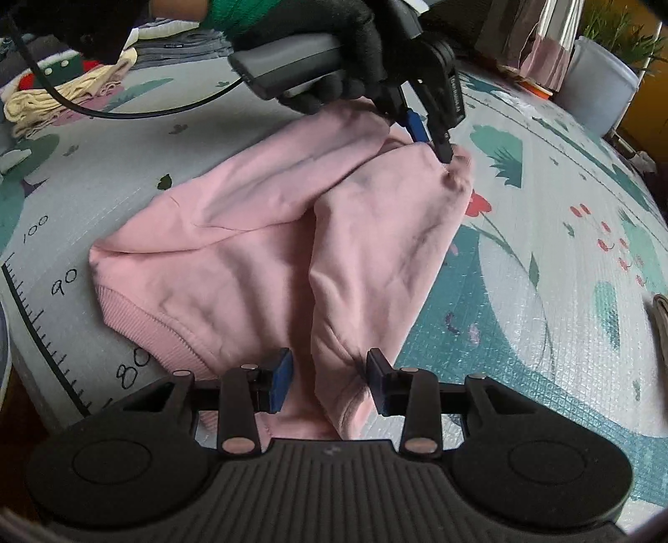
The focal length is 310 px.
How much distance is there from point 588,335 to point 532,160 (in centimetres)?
32.8

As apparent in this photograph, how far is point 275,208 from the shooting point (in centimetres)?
22.2

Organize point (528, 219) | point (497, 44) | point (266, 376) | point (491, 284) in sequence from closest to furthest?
point (266, 376) < point (491, 284) < point (528, 219) < point (497, 44)

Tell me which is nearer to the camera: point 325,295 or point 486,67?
point 325,295

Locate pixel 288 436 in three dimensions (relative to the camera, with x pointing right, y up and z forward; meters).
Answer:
(-0.021, -0.081, 0.150)

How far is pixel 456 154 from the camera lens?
301 mm

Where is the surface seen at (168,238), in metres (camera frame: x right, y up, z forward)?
(-0.106, 0.030, 0.188)

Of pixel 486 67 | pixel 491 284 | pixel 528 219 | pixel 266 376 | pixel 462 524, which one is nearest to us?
pixel 462 524

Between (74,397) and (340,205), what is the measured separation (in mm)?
227

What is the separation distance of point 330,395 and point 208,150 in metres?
0.27

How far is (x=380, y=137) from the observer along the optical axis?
0.940ft

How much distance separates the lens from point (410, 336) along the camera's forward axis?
203mm

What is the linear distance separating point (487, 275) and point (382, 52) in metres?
0.21

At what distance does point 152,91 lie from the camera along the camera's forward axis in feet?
1.23

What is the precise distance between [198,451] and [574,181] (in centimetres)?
64.3

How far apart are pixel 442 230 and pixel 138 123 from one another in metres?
0.39

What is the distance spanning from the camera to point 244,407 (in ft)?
0.24

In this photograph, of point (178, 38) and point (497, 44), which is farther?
point (497, 44)

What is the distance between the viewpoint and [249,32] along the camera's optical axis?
152mm

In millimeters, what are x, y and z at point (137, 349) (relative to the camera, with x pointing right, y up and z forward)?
(-119, -41, 165)

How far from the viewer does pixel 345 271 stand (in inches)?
7.19

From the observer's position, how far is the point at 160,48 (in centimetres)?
42.2

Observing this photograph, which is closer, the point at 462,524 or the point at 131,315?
the point at 462,524
